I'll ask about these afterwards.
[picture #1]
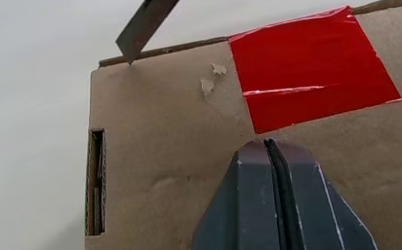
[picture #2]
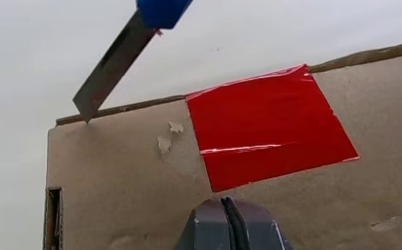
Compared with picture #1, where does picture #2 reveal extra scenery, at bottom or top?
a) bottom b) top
b)
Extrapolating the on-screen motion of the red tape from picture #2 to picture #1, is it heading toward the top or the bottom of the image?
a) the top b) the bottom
a)
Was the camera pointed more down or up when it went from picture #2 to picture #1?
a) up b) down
b)
